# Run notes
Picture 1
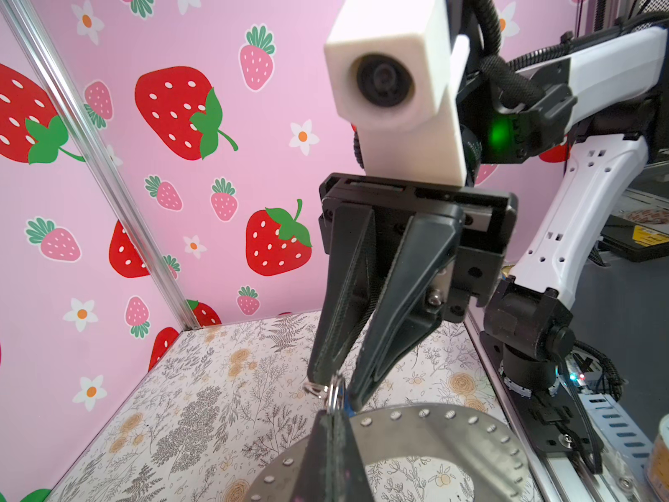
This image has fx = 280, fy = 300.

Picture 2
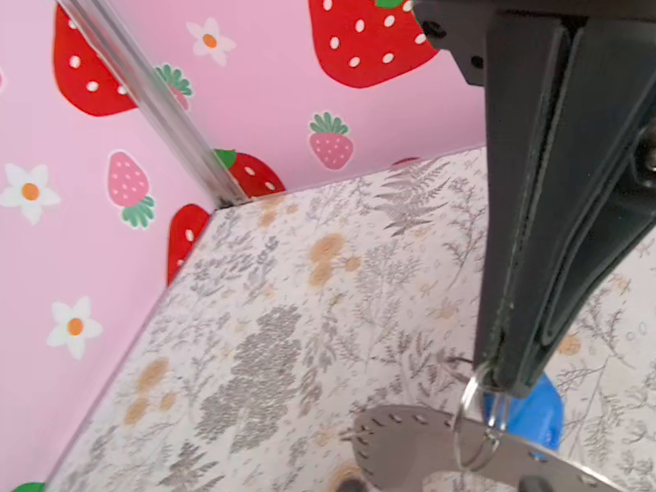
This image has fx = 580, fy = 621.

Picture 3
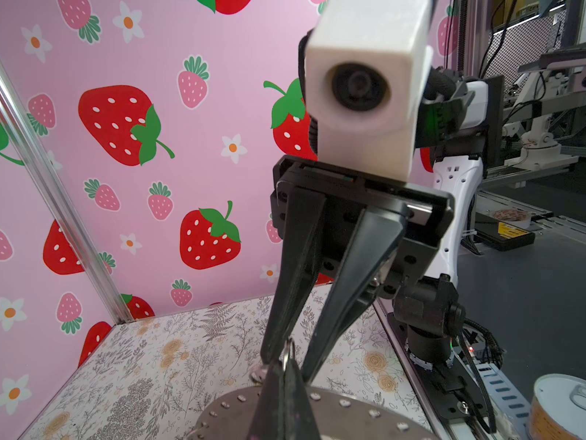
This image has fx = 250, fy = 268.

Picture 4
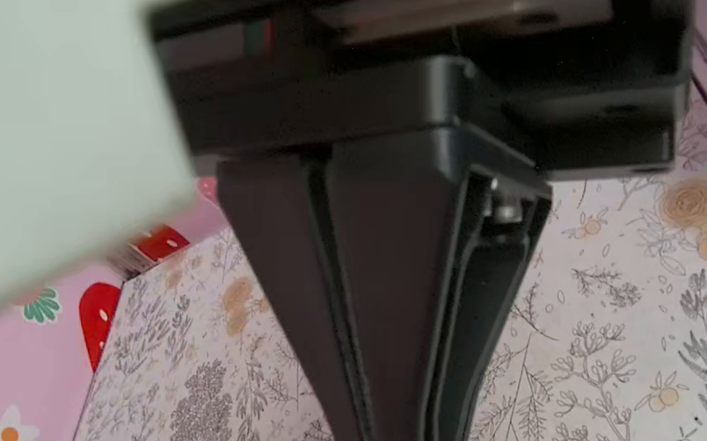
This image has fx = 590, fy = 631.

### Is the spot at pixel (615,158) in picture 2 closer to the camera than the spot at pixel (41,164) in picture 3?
Yep

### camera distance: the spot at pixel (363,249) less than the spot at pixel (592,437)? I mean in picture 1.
Yep

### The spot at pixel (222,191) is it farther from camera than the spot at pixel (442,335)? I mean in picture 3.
Yep

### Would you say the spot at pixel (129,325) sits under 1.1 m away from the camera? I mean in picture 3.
Yep

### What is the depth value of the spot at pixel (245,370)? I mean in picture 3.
Approx. 0.462 m

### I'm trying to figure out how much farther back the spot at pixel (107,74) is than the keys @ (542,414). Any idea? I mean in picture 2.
Approx. 0.658 m

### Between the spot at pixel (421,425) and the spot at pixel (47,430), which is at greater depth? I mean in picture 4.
The spot at pixel (47,430)

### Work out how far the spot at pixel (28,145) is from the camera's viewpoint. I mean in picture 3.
Approx. 0.561 m

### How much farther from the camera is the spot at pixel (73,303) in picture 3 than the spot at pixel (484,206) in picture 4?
0.513 m

